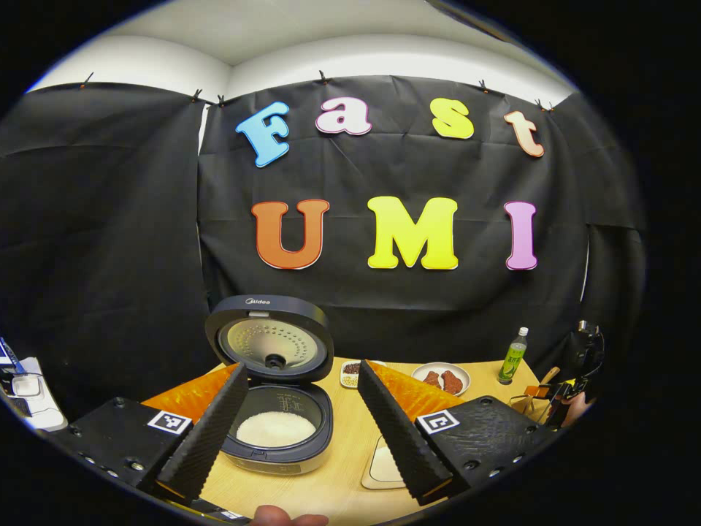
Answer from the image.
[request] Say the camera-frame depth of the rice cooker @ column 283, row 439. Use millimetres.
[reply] approximately 316 millimetres
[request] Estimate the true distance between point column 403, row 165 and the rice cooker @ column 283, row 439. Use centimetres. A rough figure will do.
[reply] approximately 98 centimetres
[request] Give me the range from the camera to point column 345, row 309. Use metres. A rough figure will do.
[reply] approximately 0.86 metres
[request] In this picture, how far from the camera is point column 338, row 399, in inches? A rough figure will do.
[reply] approximately 21 inches
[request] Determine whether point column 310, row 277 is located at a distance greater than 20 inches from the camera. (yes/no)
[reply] yes
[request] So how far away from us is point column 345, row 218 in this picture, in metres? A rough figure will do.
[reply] approximately 0.85 metres
